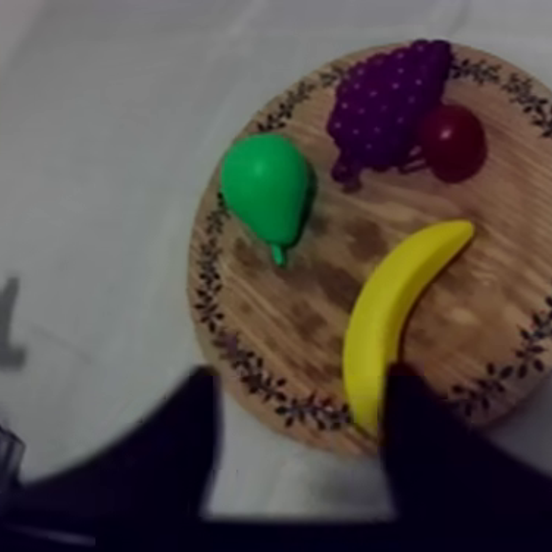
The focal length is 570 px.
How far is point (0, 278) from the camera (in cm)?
55.7
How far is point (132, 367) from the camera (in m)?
0.444
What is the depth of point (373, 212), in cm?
39.8
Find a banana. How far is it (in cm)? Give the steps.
Pixel: (422, 256)
Opposite edges: (349, 402), (436, 224)
Size in the image = sqrt((436 - 349)^2 + (402 - 224)^2) = 198 px
Actual size ≈ 12.0 cm
Depth = focal length * actual size / size in the image = 570 * 12.0 / 198 = 34.5 cm
